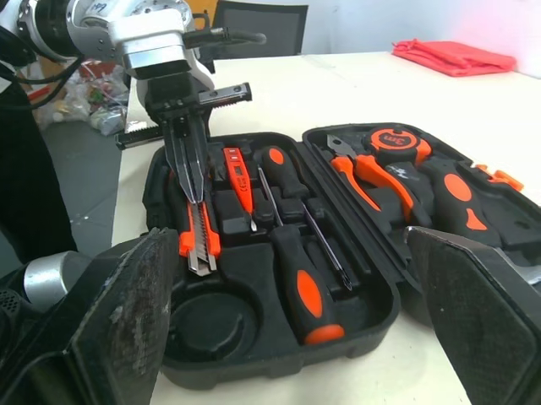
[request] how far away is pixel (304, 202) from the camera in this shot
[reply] 0.266 m
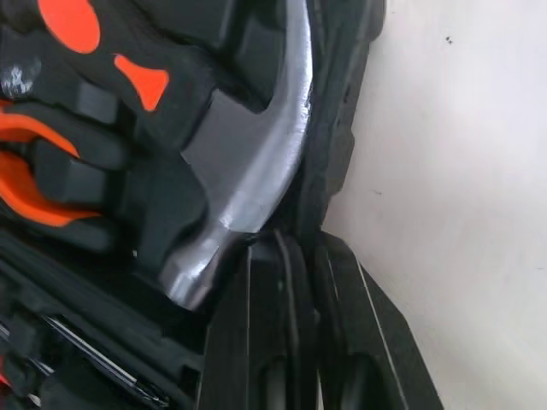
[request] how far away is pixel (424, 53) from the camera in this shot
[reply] 0.094 m
